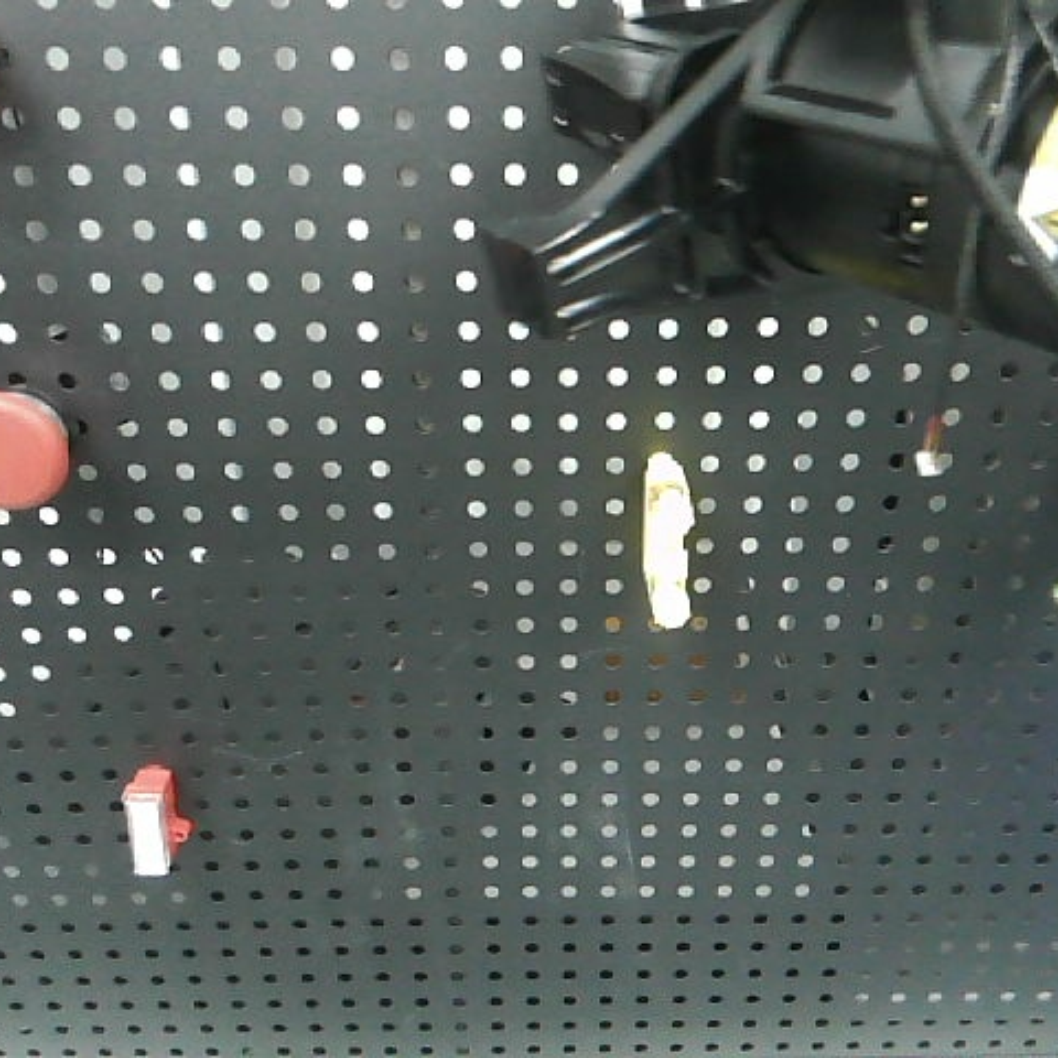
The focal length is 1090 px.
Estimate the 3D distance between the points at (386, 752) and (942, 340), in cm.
24.8
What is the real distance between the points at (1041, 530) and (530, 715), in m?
0.195
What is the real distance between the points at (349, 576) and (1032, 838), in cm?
29.0
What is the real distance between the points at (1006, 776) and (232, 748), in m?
0.298
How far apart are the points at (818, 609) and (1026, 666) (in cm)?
8.5
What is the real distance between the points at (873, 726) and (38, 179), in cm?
33.8
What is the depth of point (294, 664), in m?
0.394
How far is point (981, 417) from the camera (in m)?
0.360
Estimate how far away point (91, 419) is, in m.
0.351
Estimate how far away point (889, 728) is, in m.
0.412
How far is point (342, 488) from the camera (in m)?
0.363
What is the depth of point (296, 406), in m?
0.349
